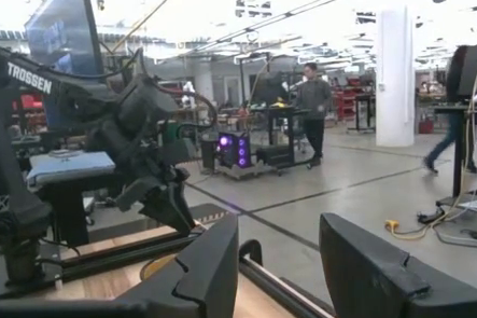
Judging from the image, the white column seen at [393, 19] is about seven feet long.
Looking through the camera, the white column seen at [393, 19] is about eighteen feet away.
